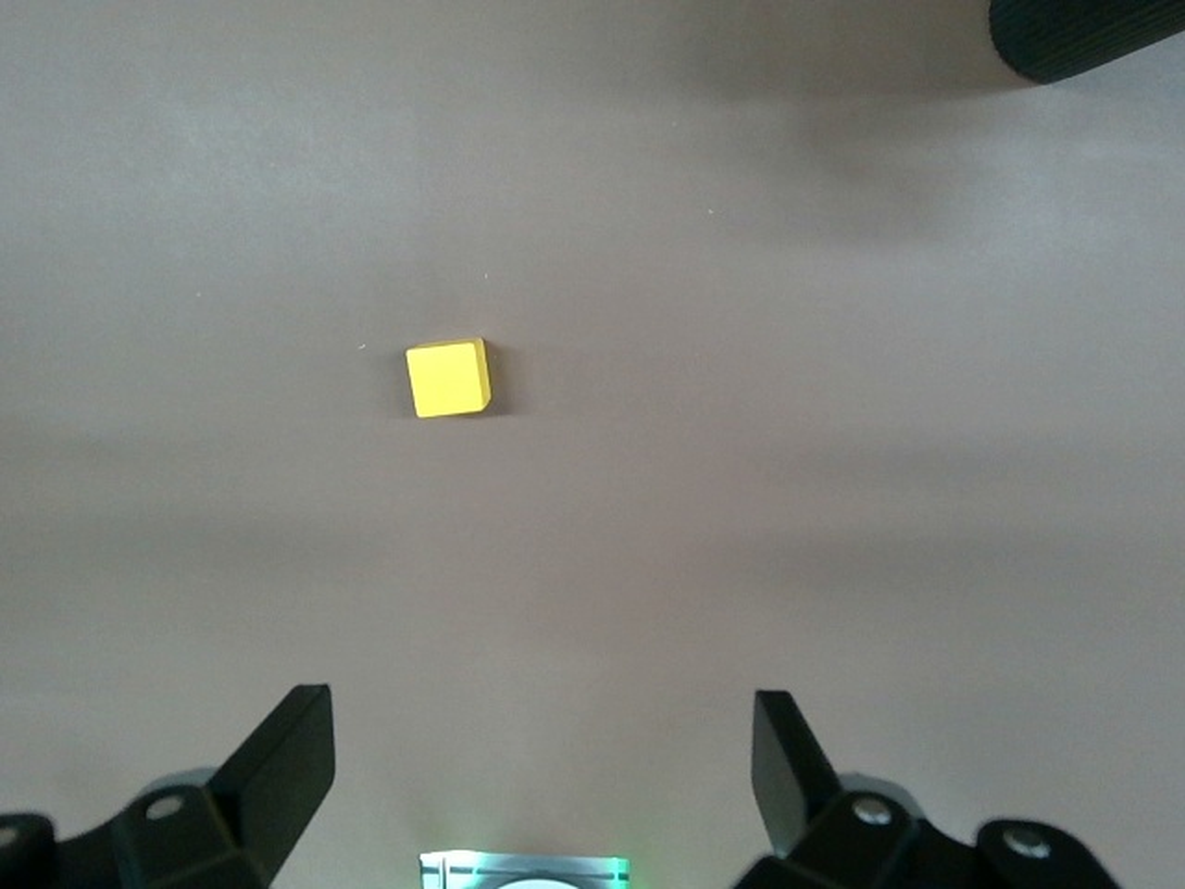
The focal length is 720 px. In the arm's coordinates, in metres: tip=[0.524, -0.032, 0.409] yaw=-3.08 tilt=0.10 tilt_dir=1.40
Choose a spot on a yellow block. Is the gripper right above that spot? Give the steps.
Yellow block: pixel (450, 375)
Going straight down, the gripper lands at: (589, 412)
Error right in the image ~ -0.099 m
Error up in the image ~ 0.035 m
Image right, in the arm's axes = (cos(yaw), sin(yaw)) = (cos(-3.08), sin(-3.08)) = (-0.998, -0.062)
Image up, in the arm's axes = (-sin(yaw), cos(yaw)) = (0.062, -0.998)
Move = error right * image right + error up * image up = -0.099 * (-0.998, -0.062) + 0.035 * (0.062, -0.998) = (0.101, -0.029) m
Target = tip + move = (0.524, -0.032) + (0.101, -0.029) = (0.625, -0.061) m
Length of the move = sqrt(0.101**2 + (-0.029)**2) = 0.105 m
Lined up (within 0.02 m)? 0.105 >= 0.02, so no
